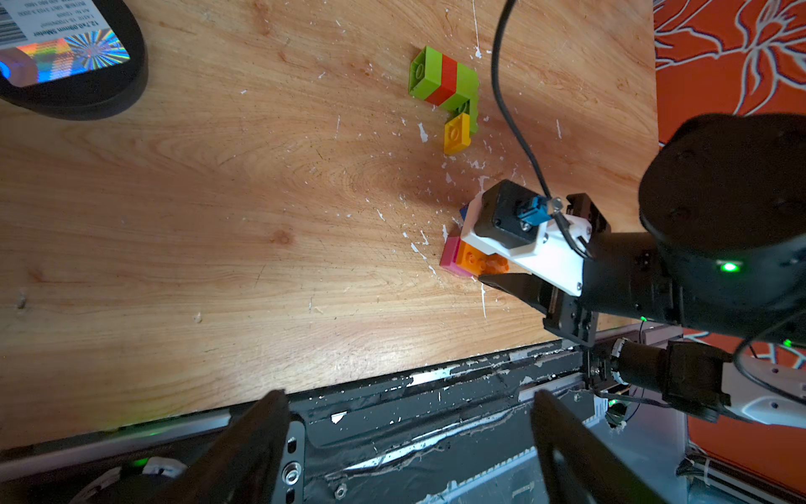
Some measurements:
vertical offset of the tape roll from the tool axis in the end effector's frame? No need to be exact.
=> 100 mm up.
vertical offset of the yellow brick from the tool axis in the end effector's frame? No need to be exact.
=> 51 mm up.
Estimate how far the tape roll sits to the left or right of the gripper tips. No need to be exact.
=> 185 mm left.
Estimate how far from the lens the tape roll is. No need to be exact.
=> Roughly 157 mm.
Work out how far the yellow brick is from the camera's viewpoint. No need to be exact.
=> Roughly 300 mm.
Would lining up on the yellow brick mean heading right?
=> Yes.
